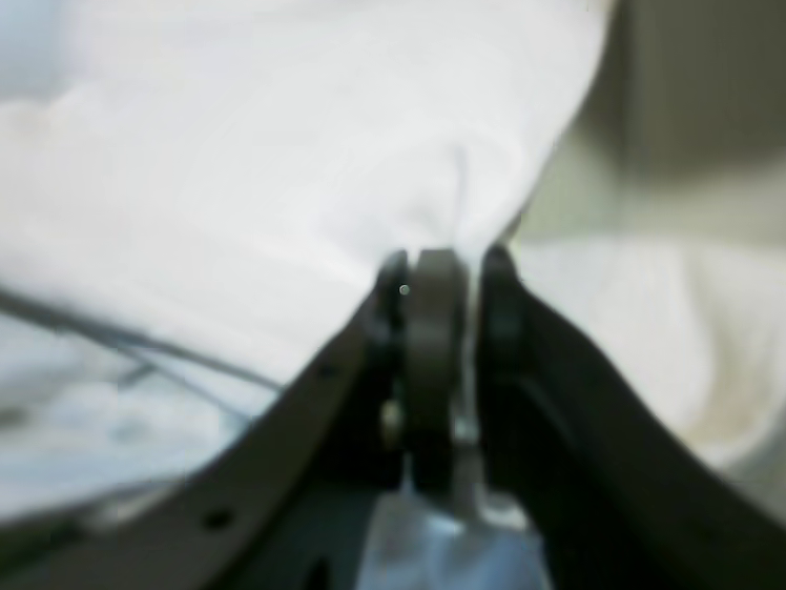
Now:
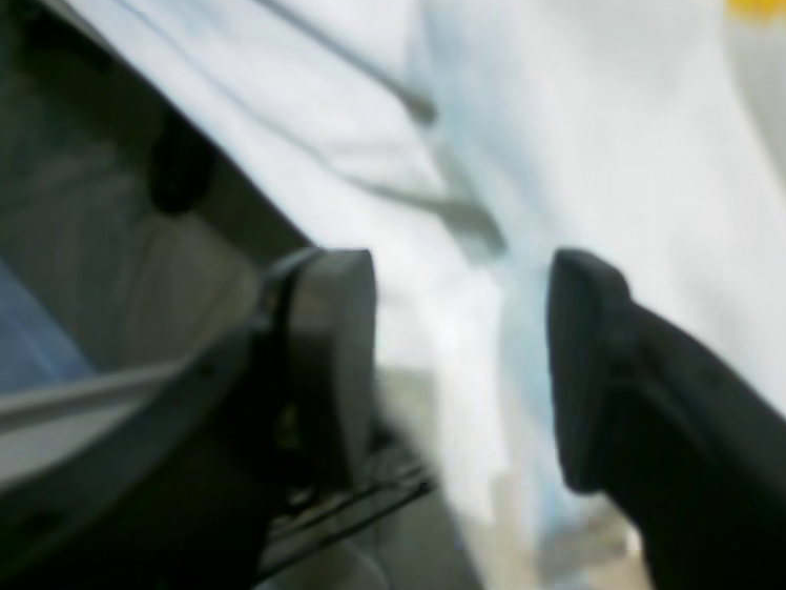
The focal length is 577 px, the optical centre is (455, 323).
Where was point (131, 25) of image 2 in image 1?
out of view
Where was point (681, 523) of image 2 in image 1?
on the gripper
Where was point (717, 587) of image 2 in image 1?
on the gripper
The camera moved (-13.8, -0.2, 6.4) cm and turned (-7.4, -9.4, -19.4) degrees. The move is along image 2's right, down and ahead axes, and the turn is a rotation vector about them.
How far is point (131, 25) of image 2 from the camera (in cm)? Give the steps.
In image 1: out of view, so can't triangulate
Depth by eye: about 24.5 cm
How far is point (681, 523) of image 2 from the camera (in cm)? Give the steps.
In image 1: it moves with the camera, so can't triangulate
Depth by eye: about 7.2 cm
